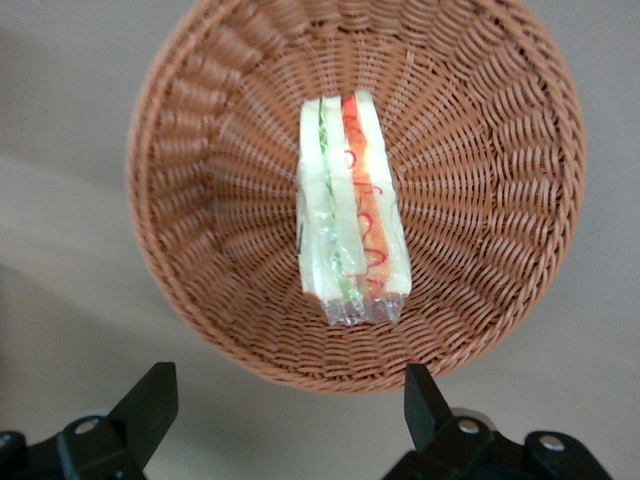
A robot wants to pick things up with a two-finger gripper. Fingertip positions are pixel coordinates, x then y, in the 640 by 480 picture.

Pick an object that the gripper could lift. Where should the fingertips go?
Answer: [[284, 240], [415, 224]]

